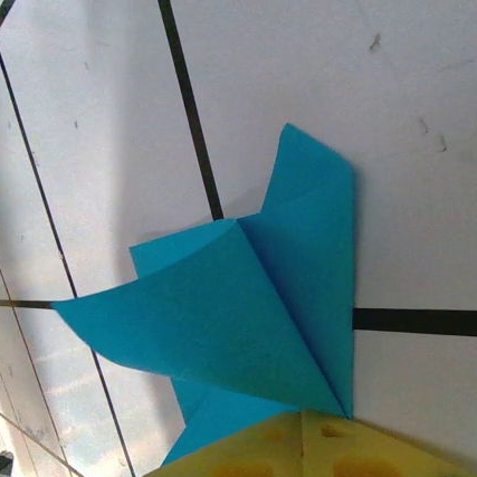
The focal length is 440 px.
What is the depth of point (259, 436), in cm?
7.9
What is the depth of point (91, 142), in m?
0.12
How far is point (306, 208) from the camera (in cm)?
7.3
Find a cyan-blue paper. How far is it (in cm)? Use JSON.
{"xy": [238, 309], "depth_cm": 7.8}
